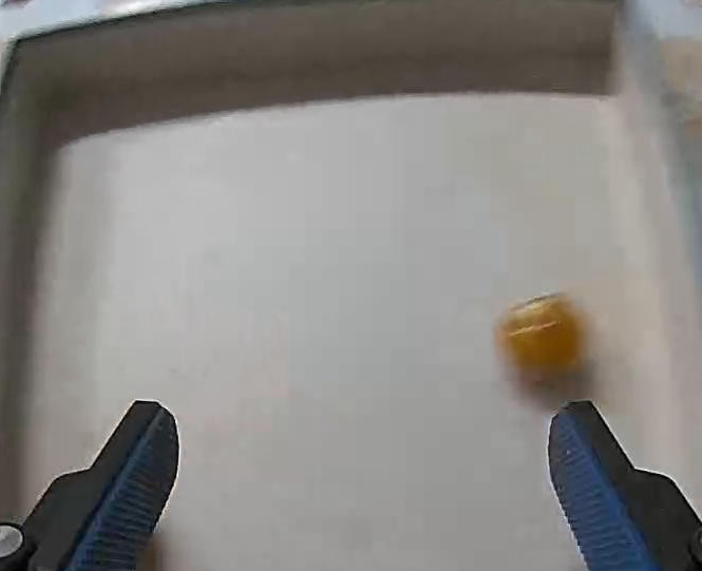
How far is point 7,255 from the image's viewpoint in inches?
7.27

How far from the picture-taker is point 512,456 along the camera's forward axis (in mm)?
172

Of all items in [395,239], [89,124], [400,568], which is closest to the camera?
[400,568]

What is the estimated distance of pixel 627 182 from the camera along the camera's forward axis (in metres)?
0.195

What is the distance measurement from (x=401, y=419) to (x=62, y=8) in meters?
0.213

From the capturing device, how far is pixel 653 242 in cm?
18.8

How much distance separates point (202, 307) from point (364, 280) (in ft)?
0.162

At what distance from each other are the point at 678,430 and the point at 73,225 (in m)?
0.202

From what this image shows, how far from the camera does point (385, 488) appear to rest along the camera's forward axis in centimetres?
17.2

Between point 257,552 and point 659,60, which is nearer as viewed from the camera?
point 257,552

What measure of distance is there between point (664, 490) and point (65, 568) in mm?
82

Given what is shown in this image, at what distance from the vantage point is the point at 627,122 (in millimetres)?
199

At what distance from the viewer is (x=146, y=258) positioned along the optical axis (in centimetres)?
19.9

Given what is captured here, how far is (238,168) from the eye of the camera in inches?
8.08

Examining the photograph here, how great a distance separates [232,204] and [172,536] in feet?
0.337

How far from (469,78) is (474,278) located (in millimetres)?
70

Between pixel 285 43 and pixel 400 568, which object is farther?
pixel 285 43

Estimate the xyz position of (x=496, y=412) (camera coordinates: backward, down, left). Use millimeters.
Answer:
(-176, 36, -40)

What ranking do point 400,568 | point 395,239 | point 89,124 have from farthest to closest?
point 89,124
point 395,239
point 400,568

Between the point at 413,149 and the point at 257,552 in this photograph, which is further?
the point at 413,149

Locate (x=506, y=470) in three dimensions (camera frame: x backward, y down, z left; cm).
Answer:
(-17.1, 5.1, -4.2)

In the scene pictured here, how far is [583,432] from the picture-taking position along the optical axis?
102 mm

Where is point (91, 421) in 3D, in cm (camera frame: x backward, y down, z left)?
(-18.4, 4.2, 7.9)
